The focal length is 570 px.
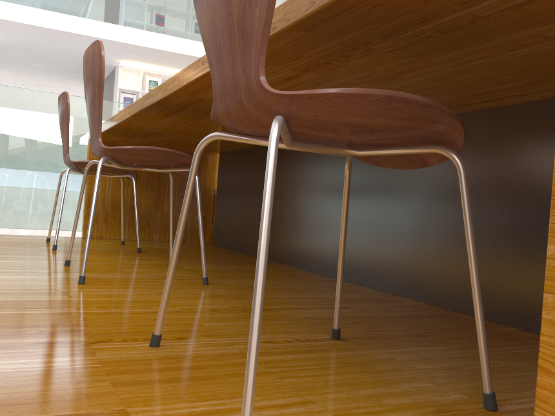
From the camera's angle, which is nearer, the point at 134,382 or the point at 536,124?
the point at 134,382

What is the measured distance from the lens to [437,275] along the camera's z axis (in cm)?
165

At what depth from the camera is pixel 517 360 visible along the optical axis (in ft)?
3.44

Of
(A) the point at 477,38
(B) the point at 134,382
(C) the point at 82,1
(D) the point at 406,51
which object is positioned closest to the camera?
(B) the point at 134,382

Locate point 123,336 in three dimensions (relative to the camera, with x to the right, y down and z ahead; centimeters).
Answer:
(-28, 23, 104)

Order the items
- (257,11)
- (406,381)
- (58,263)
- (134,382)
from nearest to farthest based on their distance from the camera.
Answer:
(257,11)
(134,382)
(406,381)
(58,263)

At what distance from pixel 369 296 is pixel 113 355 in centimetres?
101

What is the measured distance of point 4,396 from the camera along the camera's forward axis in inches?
27.4

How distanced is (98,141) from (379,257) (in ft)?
3.17

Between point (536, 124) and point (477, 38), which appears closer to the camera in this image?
point (477, 38)

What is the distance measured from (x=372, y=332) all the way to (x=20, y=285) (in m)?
0.93

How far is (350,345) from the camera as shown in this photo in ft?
3.56

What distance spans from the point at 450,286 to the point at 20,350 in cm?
113

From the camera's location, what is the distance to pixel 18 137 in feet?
10.3

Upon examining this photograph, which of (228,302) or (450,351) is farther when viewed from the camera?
(228,302)

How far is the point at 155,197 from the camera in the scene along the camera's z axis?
3436mm

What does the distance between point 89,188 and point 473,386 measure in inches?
110

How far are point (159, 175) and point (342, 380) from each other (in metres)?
2.75

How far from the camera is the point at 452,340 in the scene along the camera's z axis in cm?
119

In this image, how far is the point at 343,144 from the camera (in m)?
0.90

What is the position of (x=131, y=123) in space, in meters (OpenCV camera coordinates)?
(-0.60, -0.35, 2.40)

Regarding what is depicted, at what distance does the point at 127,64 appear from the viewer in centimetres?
909

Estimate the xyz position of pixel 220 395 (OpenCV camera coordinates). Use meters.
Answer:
(-0.07, 0.25, 0.75)
